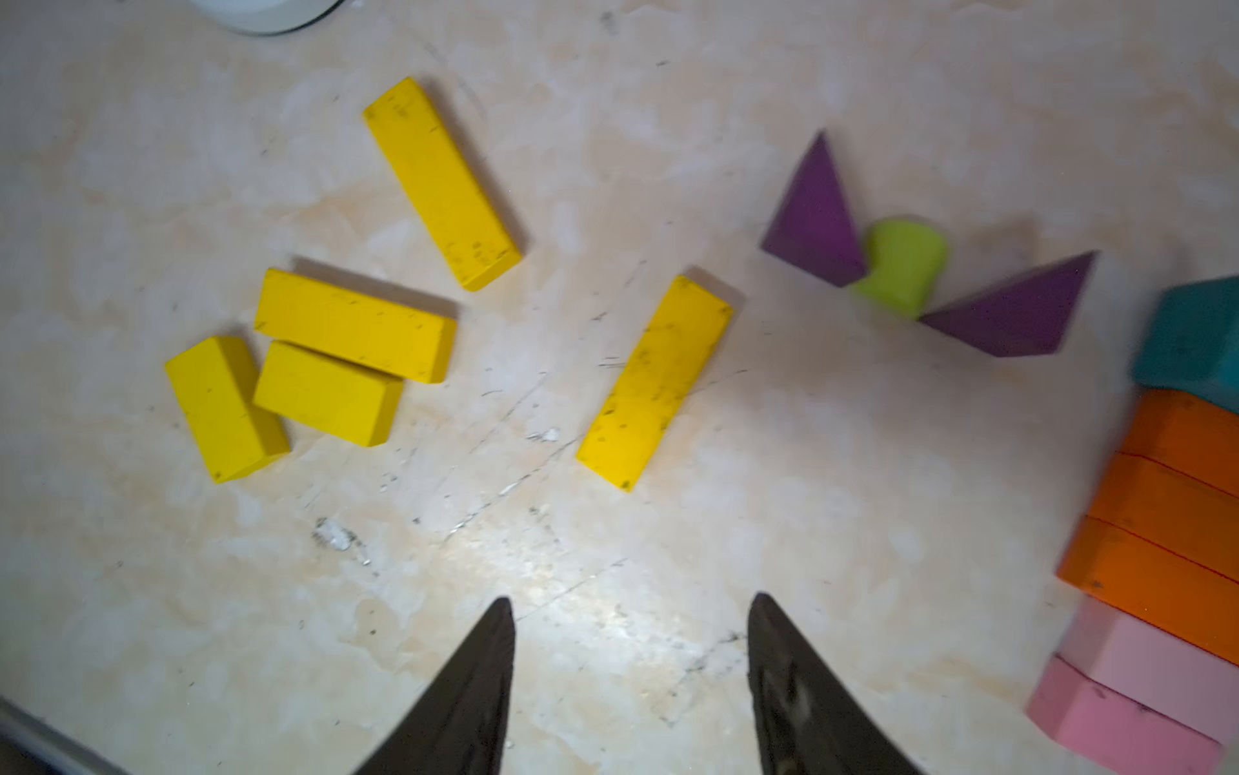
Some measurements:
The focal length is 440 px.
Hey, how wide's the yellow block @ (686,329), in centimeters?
2.9 cm.
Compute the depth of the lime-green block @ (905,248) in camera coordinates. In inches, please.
7.3 in.
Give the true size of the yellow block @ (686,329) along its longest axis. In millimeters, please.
90 mm.
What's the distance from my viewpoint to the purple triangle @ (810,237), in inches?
7.0 in.
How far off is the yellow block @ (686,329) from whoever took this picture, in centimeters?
19.5 cm.
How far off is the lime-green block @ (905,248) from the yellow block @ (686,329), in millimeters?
98 mm.
